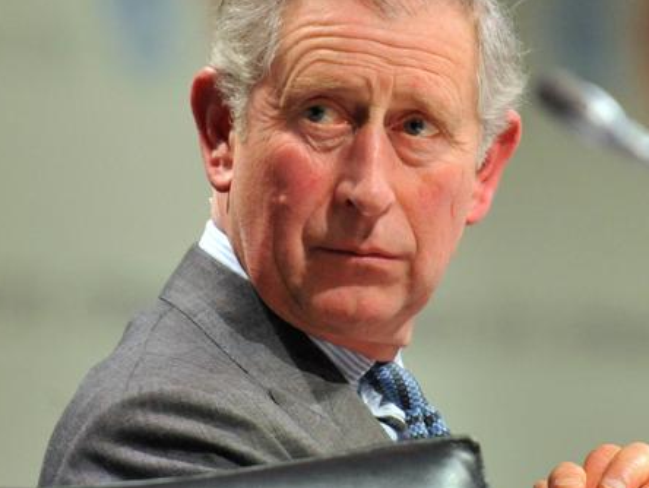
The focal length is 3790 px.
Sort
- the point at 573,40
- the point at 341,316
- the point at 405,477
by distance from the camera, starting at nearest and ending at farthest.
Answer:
the point at 405,477 < the point at 341,316 < the point at 573,40

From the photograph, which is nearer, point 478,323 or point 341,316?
point 341,316

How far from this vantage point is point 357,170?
14.9 ft

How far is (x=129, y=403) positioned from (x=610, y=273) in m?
7.16

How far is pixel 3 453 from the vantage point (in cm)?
904

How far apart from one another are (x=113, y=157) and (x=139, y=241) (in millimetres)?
224

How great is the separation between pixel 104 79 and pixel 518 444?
2342 mm

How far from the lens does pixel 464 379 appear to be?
10627mm

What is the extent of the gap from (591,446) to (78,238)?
102 inches

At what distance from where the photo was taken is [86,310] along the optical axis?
9.20 m

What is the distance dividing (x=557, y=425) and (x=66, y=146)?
2514mm

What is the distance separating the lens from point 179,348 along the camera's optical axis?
4469 mm

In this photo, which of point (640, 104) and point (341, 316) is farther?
point (640, 104)

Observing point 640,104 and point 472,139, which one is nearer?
point 472,139

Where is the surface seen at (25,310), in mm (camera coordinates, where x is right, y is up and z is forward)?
(-710, -158, 9007)

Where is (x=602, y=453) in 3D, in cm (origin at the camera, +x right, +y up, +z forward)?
(32, -24, 436)

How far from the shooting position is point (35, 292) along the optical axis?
9.09 meters

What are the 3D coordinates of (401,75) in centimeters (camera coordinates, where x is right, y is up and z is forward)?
(9, 20, 459)

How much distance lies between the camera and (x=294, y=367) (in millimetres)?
4602

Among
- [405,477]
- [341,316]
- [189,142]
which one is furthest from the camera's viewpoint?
[189,142]

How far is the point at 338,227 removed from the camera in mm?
4551

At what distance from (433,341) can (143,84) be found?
1.43m

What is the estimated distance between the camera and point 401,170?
461 cm
